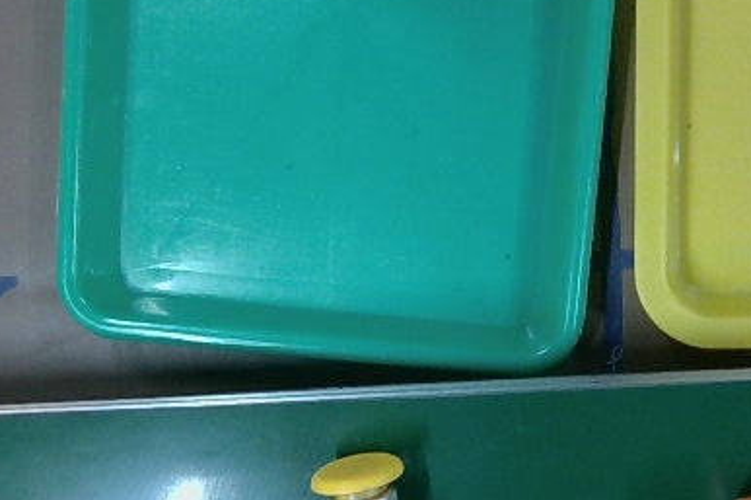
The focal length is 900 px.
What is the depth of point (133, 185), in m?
0.45
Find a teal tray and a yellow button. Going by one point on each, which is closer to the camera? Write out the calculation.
Teal tray: pixel (337, 82), depth: about 43.7 cm
Yellow button: pixel (355, 475), depth: about 37.1 cm
Compare the depths: 37.1 < 43.7
Closer: yellow button
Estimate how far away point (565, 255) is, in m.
0.42
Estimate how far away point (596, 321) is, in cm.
44.5
